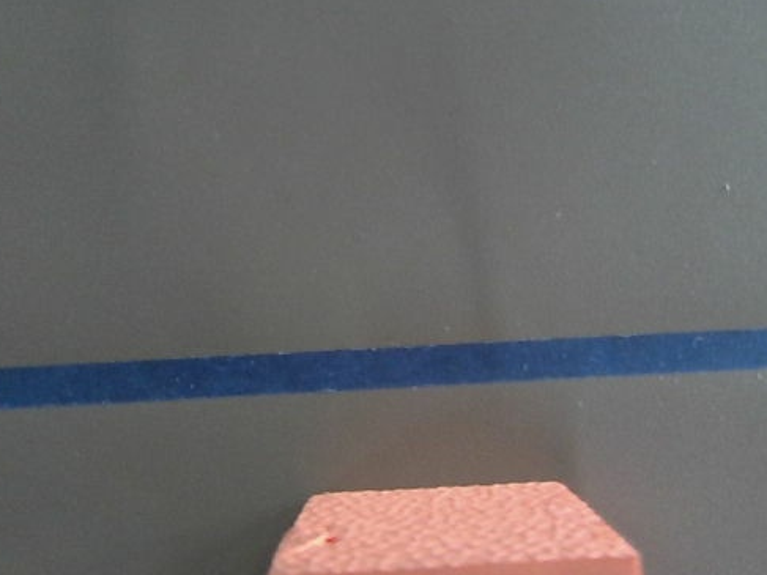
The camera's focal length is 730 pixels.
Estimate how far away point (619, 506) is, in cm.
18.3
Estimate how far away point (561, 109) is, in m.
0.190
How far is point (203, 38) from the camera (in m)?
0.188
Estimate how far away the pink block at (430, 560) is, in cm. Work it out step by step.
Real size ≈ 6.7 cm
Endpoints: (274, 560), (640, 560)
Size in the image = 640 - 274 = 366 px
Depth = focal length · real size / size in the image = 730 · 6.7 / 366 = 13.4 cm
